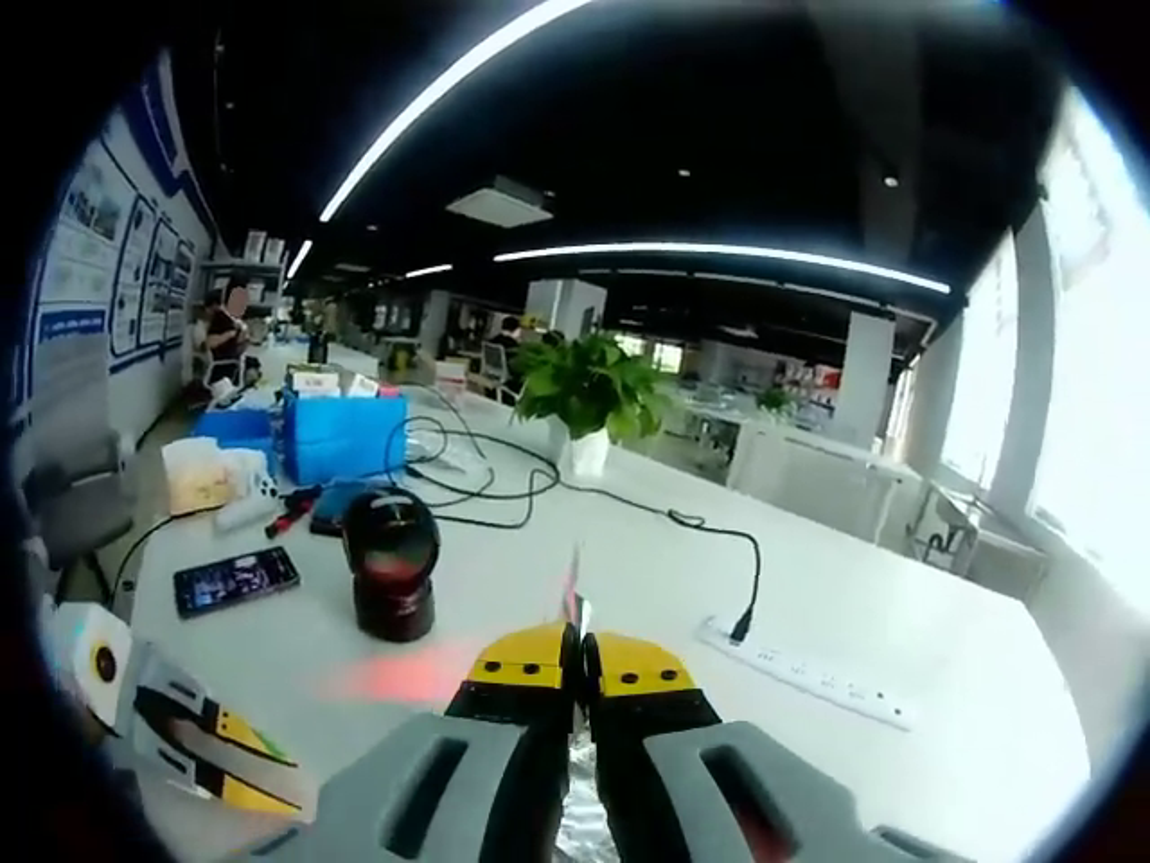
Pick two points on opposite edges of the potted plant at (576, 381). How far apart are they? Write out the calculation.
Real span ~ 26.0 cm
Endpoints: (542, 343), (626, 437)
Apparent span = sqrt((626 - 542)**2 + (437 - 343)**2) = 126 px
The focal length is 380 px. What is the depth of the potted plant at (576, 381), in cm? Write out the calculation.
Distance = focal length * real span / apparent span = 380 * 26.0 / 126 = 78.4 cm
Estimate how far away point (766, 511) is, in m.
0.84
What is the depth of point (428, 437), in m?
0.89
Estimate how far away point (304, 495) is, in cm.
44.4
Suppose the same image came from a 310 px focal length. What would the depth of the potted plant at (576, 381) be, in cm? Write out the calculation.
Distance = focal length * real span / apparent span = 310 * 26.0 / 126 = 64.0 cm
